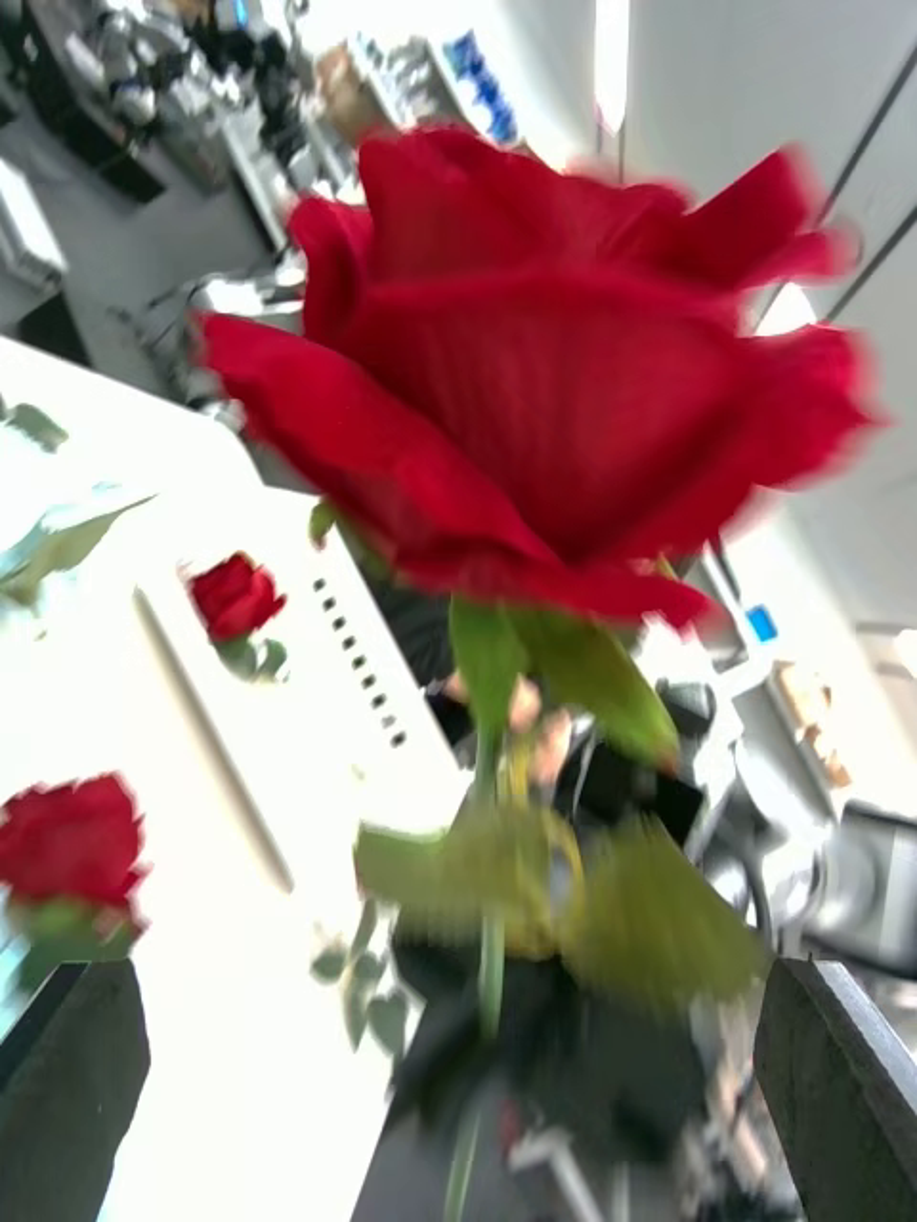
[request] What are the camera-frame x, y, z coordinates of the red flower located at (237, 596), in cm? The axes are x right, y up, z backward.
[reply] (-19.3, 1.3, -67.0)
[request] Where would the red bloom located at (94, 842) be in the camera's coordinate system (x right, y up, z backward)? Give x, y, z in cm.
[reply] (-18.1, -11.7, -37.5)
